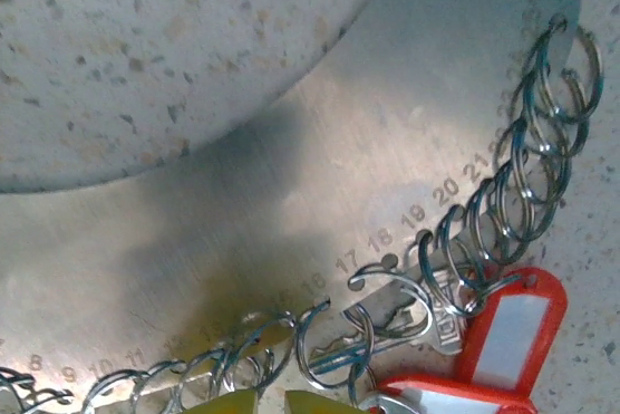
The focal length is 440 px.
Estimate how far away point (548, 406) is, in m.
0.129
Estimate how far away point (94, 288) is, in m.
0.108
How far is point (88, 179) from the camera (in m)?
0.101
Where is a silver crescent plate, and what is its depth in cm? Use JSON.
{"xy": [70, 286], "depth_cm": 10.7}
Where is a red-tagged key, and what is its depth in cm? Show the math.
Location: (510, 338)
Edges: (487, 386), (538, 269)
Span in pixels = √((538 - 487)² + (386 - 269)²) = 128 px
Actual span ≈ 3.5 cm
Depth = focal length × actual span / span in pixels = 440 × 3.5 / 128 = 12.0 cm
